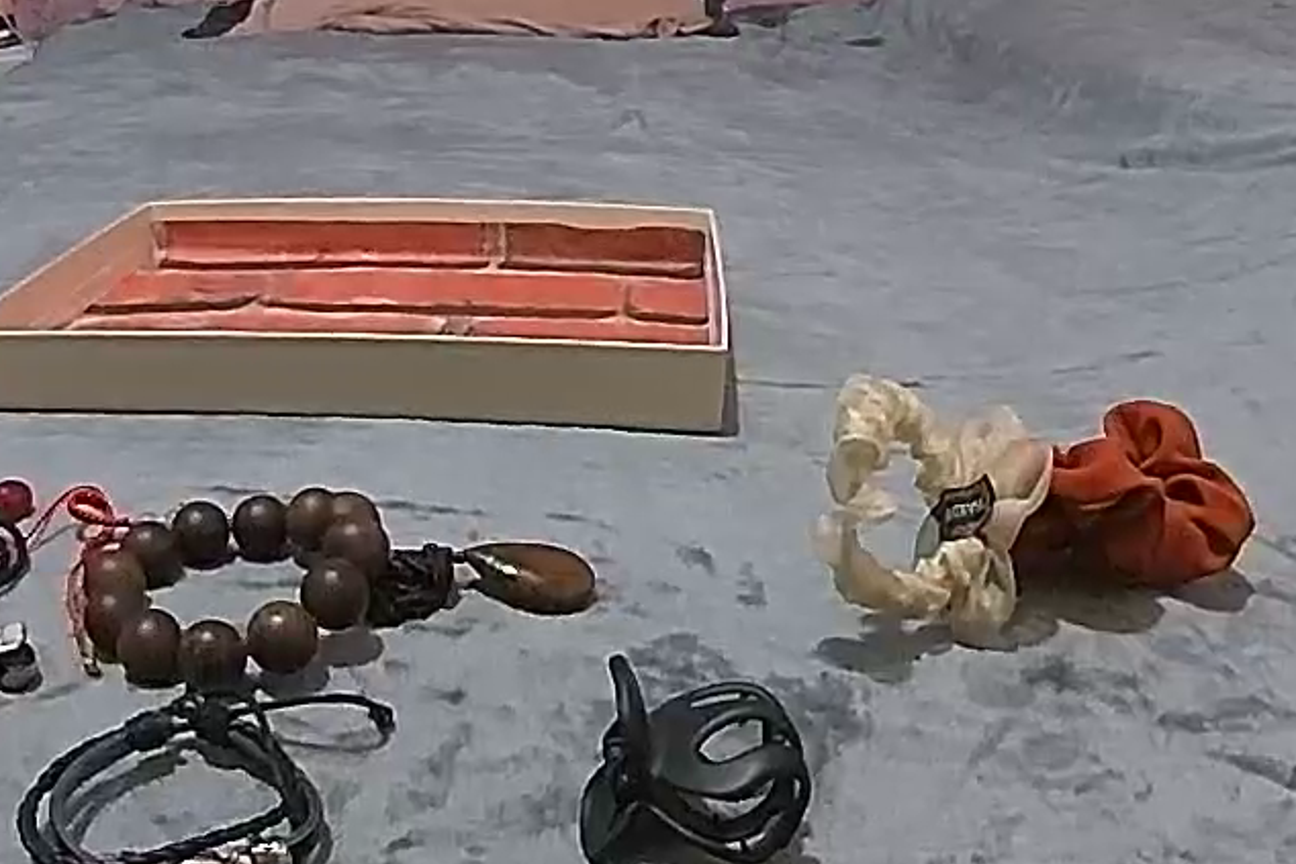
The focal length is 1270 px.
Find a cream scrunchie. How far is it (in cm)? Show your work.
Position in the image: (959, 585)
Endpoints: (898, 617), (945, 426)
Size in the image = sqrt((945 - 898)^2 + (617 - 426)^2) = 197 px
Actual size ≈ 5.9 cm
Depth = focal length * actual size / size in the image = 1270 * 5.9 / 197 = 38.0 cm
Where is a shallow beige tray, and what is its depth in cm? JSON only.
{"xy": [29, 354], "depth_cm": 46.9}
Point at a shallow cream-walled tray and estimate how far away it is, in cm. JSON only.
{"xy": [256, 291], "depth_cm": 62.8}
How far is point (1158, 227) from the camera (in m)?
0.801
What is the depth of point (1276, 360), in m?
0.581
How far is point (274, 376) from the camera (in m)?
0.477
